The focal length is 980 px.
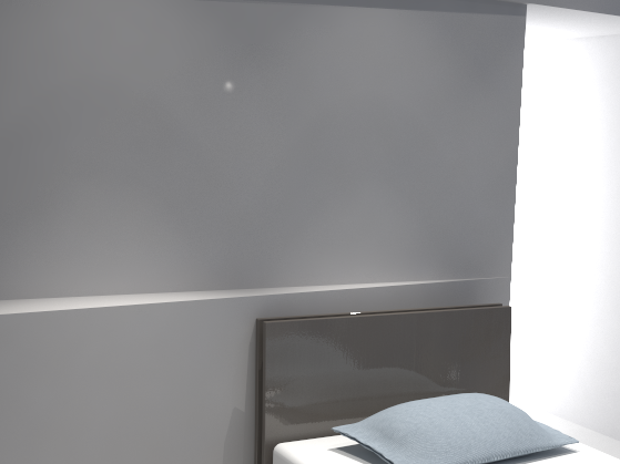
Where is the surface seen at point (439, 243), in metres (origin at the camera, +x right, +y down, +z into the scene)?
(0.51, 0.04, 3.81)

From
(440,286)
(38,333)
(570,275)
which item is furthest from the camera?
(570,275)

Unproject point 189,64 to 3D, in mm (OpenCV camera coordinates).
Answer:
(-397, -552, 3291)

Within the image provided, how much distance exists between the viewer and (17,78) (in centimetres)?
306

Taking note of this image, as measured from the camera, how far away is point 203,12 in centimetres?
330

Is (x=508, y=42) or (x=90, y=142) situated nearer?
(x=90, y=142)

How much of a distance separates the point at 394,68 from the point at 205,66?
73 cm

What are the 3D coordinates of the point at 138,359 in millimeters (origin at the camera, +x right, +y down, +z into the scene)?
(-536, 400, 3124)

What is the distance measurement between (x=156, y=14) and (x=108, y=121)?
380 millimetres

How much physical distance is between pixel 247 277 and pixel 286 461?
26.2 inches

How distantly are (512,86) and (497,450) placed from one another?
1538 millimetres

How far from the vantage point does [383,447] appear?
3043 mm

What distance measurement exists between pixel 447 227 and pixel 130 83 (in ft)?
4.42

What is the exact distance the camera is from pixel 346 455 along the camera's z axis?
10.4 feet

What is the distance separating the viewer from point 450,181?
150 inches

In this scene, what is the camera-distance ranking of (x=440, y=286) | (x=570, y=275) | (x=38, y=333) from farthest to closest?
(x=570, y=275) > (x=440, y=286) > (x=38, y=333)

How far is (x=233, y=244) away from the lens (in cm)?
343

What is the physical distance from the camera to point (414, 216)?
375 centimetres

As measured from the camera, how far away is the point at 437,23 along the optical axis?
3.70m

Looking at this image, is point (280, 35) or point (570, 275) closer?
point (280, 35)

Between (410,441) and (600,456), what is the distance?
68 cm

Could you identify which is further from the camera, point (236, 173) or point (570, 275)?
point (570, 275)

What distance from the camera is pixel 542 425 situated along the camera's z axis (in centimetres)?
335
